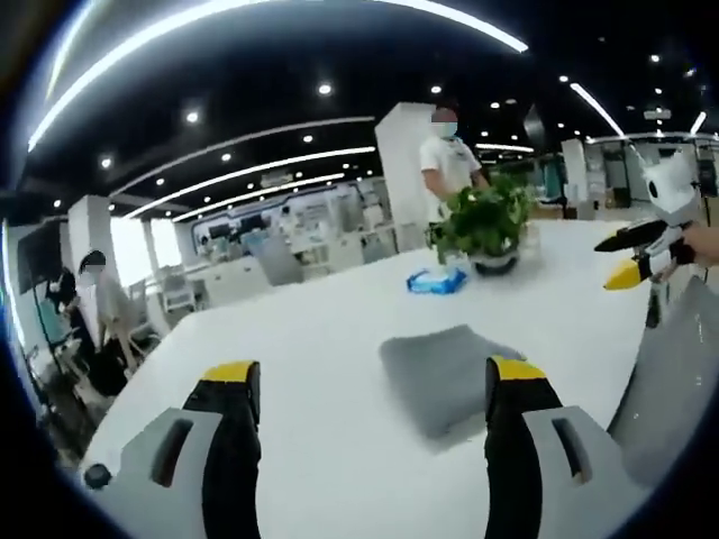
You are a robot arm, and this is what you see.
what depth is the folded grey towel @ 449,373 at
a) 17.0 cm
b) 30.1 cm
b)
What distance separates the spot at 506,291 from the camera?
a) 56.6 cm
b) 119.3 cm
a)
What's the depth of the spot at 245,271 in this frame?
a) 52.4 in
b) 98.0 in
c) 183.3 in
b)
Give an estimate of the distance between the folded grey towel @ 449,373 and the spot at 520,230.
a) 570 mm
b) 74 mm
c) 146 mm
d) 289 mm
a)
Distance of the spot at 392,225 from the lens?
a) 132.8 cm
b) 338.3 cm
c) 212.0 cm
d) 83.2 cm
b)
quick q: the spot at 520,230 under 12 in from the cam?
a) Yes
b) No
b)
